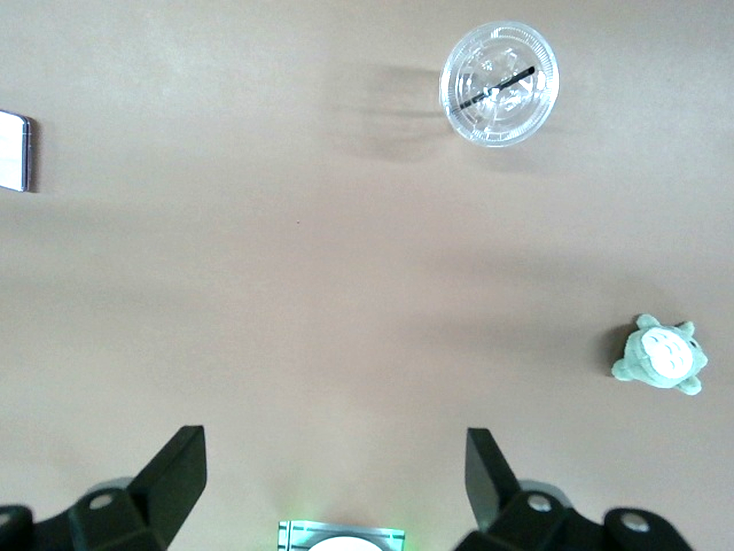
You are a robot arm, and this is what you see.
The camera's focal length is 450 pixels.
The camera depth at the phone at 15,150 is 0.512 meters.
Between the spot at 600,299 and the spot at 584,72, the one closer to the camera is the spot at 584,72.
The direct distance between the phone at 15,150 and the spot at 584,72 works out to 0.660 meters.
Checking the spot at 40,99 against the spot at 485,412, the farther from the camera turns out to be the spot at 485,412.
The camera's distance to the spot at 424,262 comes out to 0.563 meters.
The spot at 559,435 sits 0.639 meters from the camera.
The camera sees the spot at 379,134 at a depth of 0.518 meters.
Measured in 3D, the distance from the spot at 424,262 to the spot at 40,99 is 0.489 meters.
